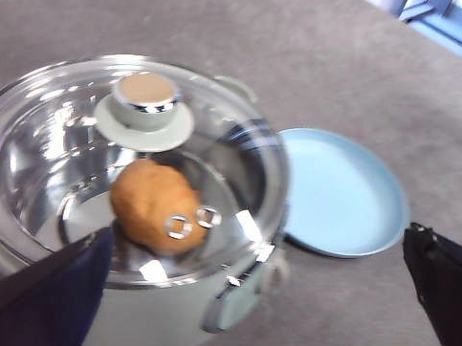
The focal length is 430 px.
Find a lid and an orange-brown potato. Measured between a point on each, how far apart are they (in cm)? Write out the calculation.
Lid: at (60, 126), depth ≈ 38.8 cm
Orange-brown potato: at (150, 191), depth ≈ 36.4 cm
Difference across the image ≈ 10.2 cm
Depth difference = 38.8 - 36.4 = 2.4 cm
Straight-line distance = √(difference across the image² + depth difference²) = √(10.2² + 2.4²) = 10.5 cm
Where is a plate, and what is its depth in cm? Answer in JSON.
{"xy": [350, 212], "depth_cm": 53.2}
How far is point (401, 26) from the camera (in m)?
1.006
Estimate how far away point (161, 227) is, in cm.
35.3
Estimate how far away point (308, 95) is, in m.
0.706
